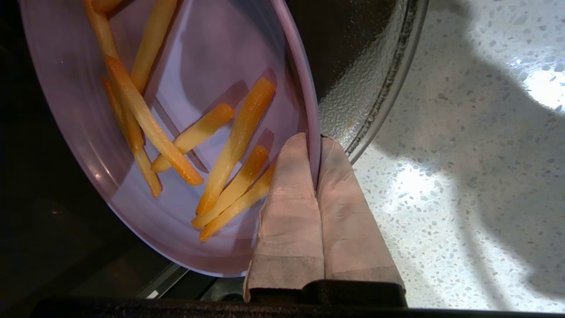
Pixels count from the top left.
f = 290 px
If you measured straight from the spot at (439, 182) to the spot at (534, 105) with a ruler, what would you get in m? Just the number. 0.062
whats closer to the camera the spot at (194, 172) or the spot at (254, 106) spot at (254, 106)
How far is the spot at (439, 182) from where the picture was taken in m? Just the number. 0.178
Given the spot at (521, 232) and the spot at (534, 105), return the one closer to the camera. spot at (534, 105)
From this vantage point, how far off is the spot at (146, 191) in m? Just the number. 0.197
